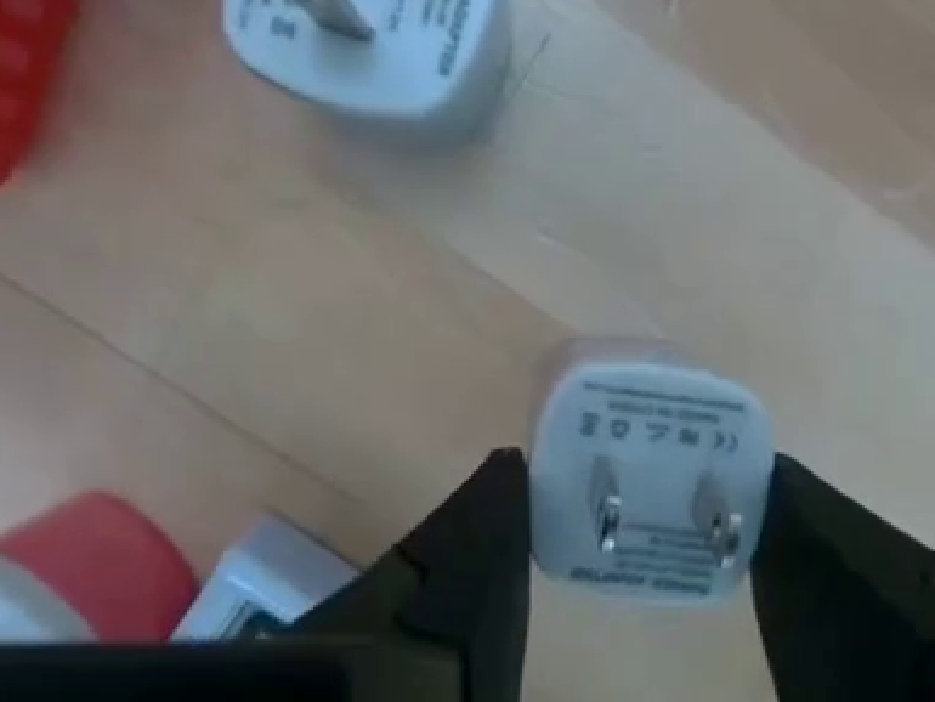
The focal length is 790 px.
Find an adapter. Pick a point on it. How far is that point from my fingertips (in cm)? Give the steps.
Where the fingertips would meet: at (642, 488), depth ≈ 10.9 cm
Adapter: at (654, 453), depth ≈ 9.4 cm
Forward = object depth - fingertip depth = 9.4 - 10.9 = -1.5 cm
Right of the fingertips ≈ 0.0 cm
Down from the fingertips ≈ -0.7 cm
Distance = √(forward² + right² + down²) = √((-1.5)² + 0.0² + (-0.7)²) = 1.7 cm
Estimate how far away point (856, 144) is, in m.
0.125
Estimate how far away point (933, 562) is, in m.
0.074
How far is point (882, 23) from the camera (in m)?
0.123
